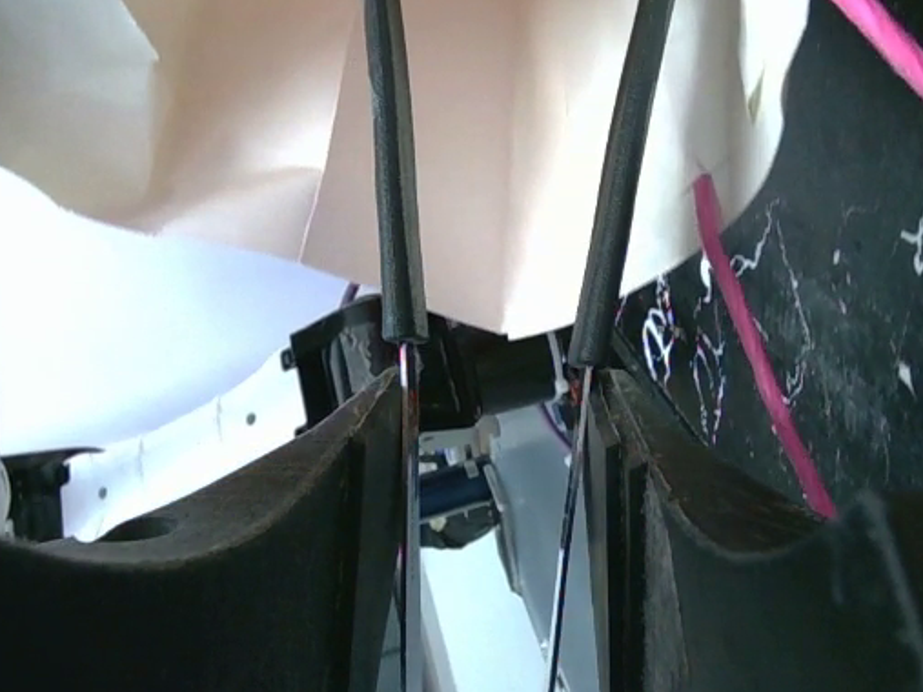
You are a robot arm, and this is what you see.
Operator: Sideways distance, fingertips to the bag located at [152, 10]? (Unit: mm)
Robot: left 81 mm
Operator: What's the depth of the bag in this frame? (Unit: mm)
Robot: ~182 mm
